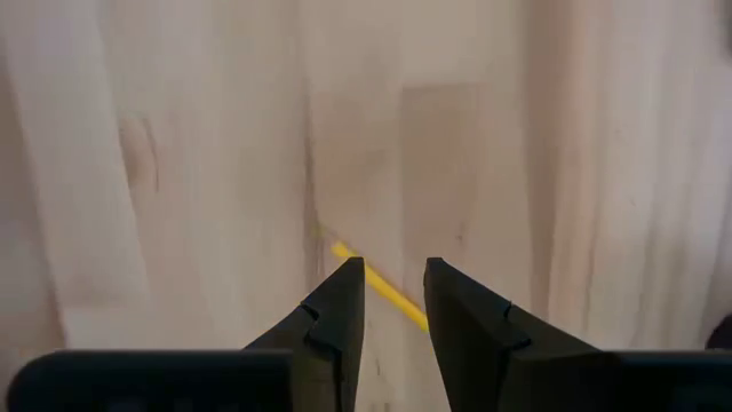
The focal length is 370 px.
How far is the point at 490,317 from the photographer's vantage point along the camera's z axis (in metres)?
0.070

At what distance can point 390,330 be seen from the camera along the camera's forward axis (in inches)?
8.67

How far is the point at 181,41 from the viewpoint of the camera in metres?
0.174

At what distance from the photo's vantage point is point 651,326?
244mm

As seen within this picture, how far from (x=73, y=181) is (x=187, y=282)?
2.89 inches

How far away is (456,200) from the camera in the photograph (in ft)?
0.683

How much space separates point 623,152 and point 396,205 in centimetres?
13.8

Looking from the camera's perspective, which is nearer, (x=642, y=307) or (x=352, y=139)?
(x=352, y=139)

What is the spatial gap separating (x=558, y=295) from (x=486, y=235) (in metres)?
0.065

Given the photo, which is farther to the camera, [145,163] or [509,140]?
[509,140]

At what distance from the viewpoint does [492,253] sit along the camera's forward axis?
0.714ft

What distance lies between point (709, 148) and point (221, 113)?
0.921ft

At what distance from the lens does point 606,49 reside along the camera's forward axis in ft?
0.656

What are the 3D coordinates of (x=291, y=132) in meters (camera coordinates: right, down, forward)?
(-0.037, -0.039, 0.189)

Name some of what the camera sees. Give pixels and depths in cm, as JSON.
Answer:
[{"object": "yellow pencil", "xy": [383, 291], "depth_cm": 21.2}]

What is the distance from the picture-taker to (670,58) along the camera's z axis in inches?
8.09

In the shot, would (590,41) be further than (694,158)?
No

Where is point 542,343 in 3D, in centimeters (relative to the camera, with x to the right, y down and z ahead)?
(2.9, 2.2, 6.0)
